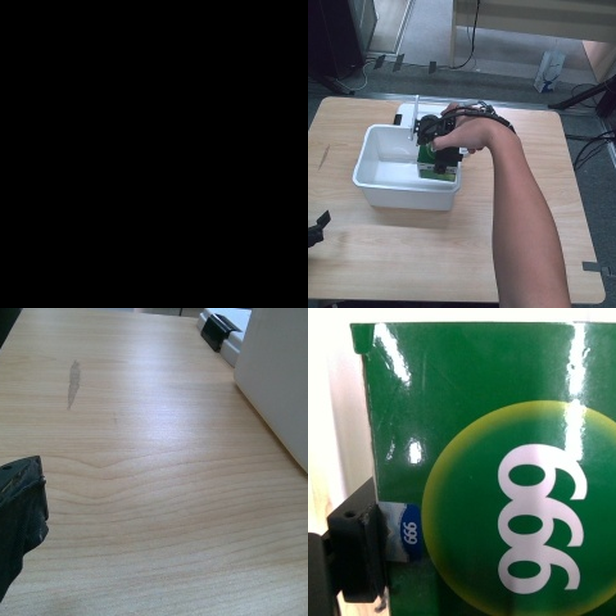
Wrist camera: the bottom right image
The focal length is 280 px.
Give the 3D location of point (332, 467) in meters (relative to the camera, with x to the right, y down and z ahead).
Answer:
(-0.106, 0.005, 0.249)

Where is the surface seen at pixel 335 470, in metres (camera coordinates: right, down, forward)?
(-0.104, 0.007, 0.249)

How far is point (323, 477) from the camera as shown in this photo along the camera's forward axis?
9.87 inches

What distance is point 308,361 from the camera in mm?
229

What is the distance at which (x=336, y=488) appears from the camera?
0.252 meters

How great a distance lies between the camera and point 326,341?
22.6 centimetres

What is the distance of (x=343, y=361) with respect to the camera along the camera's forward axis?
8.99 inches

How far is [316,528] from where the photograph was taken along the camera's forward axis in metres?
0.260

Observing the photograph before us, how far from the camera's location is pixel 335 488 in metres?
0.252

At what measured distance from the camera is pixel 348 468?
0.248 meters

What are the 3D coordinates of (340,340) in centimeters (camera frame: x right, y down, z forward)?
(-9.1, -9.2, 22.5)

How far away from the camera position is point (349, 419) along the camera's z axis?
239mm
